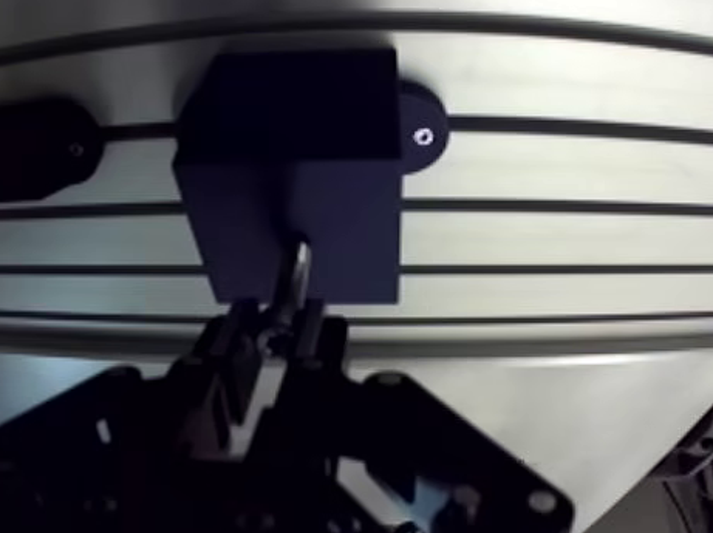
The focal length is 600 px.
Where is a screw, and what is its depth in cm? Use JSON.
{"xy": [423, 135], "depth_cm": 24.5}
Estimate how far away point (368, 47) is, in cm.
22.4
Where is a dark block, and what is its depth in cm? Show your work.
Position in the image: (286, 166)
Endpoints: (177, 176), (401, 176)
Apparent size = 401 - 177 = 224 px
Real size ≈ 7.3 cm
Distance = focal length × real size / apparent size = 600 × 7.3 / 224 = 19.6 cm
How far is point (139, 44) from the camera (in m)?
0.219
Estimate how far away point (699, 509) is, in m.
2.149
